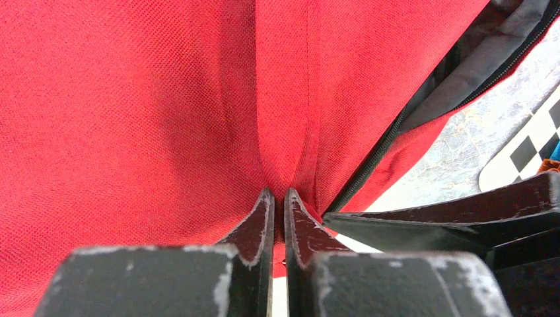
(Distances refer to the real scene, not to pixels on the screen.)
range the point at [62, 163] to the point at [498, 236]: 191 mm
point-to-point distance the point at [285, 57]–the point at [409, 224]: 106 mm
the point at [167, 56] camera depth: 116 mm
estimated depth of the point at [431, 108]: 226 mm
